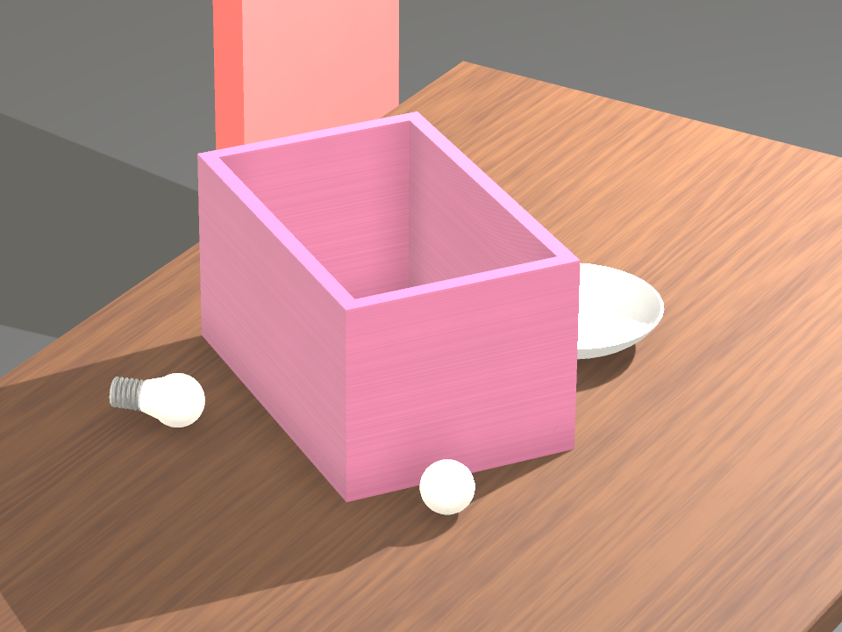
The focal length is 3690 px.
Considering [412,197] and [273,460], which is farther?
[412,197]

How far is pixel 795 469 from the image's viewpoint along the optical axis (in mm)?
2935

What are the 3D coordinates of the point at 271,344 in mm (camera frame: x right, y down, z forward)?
(-120, 23, 2971)

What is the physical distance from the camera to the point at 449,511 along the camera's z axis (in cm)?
285.4

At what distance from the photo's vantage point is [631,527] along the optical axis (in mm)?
2856

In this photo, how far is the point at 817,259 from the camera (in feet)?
10.681

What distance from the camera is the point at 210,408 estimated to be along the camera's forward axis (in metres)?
3.014

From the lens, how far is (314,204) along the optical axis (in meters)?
3.099

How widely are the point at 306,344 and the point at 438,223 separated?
24.1 centimetres

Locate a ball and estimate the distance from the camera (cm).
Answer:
(447, 486), 284.3 cm

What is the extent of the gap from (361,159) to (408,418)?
311mm

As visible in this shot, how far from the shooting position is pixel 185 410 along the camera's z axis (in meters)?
2.962

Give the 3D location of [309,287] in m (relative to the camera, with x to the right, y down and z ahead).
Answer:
(-0.087, -0.022, 2.867)

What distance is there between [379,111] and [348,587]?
6.258ft

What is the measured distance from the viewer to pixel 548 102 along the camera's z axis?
3.541m

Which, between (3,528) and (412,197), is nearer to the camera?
(3,528)

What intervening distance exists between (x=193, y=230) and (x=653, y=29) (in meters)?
0.927
